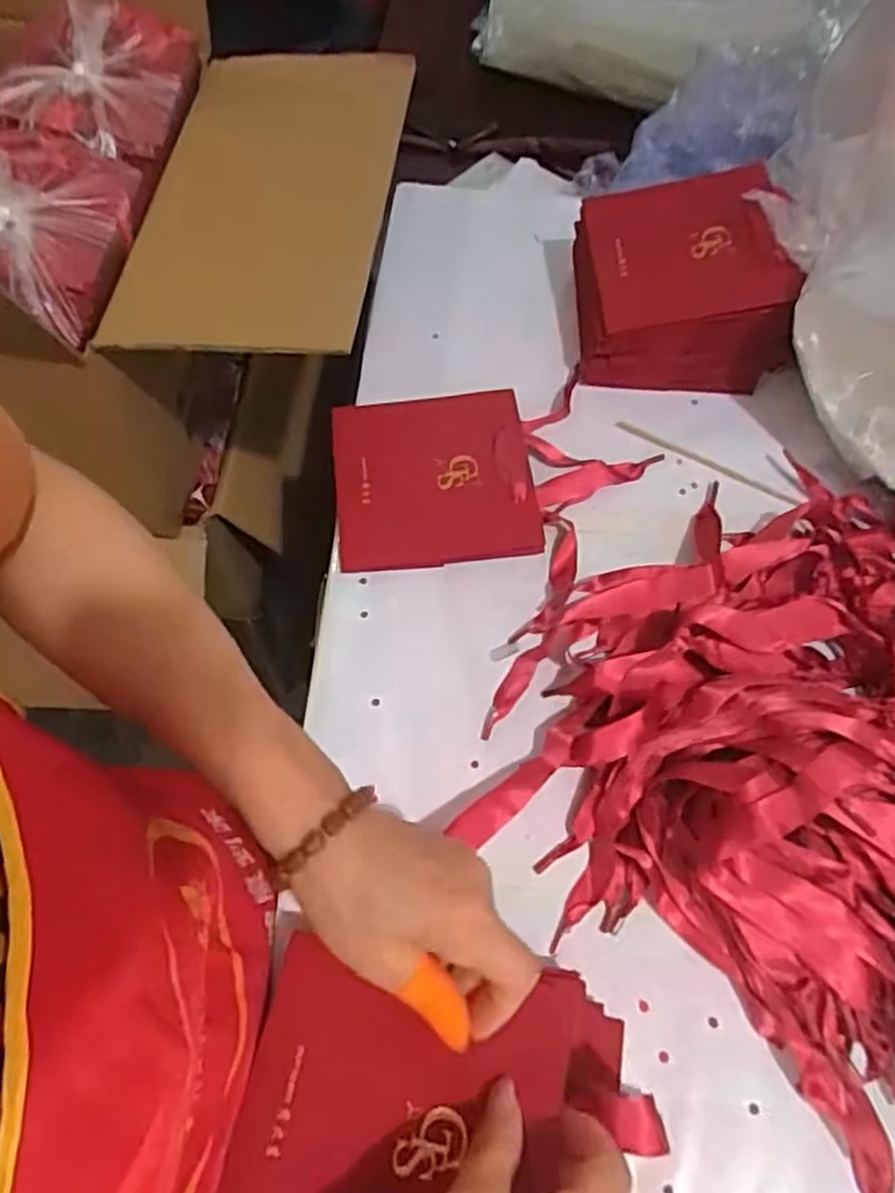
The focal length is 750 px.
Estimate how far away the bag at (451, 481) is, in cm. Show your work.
Opposite edges: (335, 495), (531, 473)
True span ≈ 14.2 cm
Apparent span = √((531 − 335)² + (495 − 473)²) = 197 px
Depth = focal length × true span / apparent span = 750 × 14.2 / 197 = 54.1 cm
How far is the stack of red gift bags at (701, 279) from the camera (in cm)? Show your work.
Opposite edges: (574, 277), (804, 277)
True span ≈ 18.0 cm
Apparent span = 804 − 574 = 230 px
Depth = focal length × true span / apparent span = 750 × 18.0 / 230 = 58.7 cm
